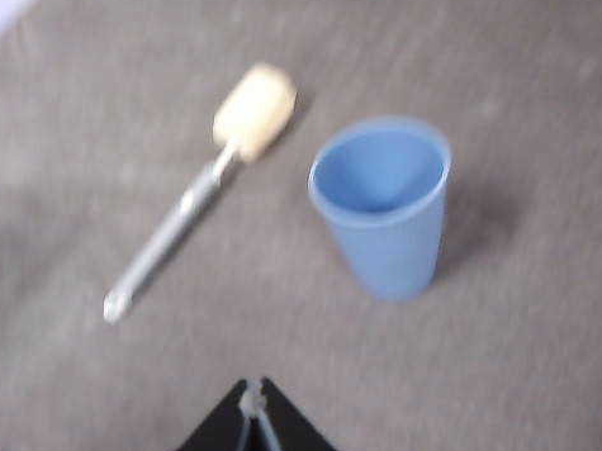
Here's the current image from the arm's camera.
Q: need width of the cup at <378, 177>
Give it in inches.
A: About 3.1 inches, judging by the image.
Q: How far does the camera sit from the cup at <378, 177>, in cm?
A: The camera is 38.0 centimeters from the cup at <378, 177>.
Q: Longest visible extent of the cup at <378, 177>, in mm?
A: My estimate is 114 millimeters.
